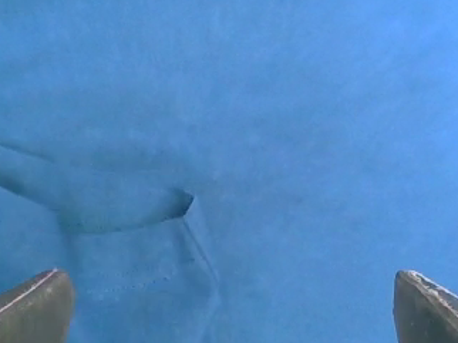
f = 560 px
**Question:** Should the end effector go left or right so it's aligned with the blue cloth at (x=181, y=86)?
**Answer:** The answer is left.

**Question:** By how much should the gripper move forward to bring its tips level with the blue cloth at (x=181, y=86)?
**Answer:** 12.4 cm.

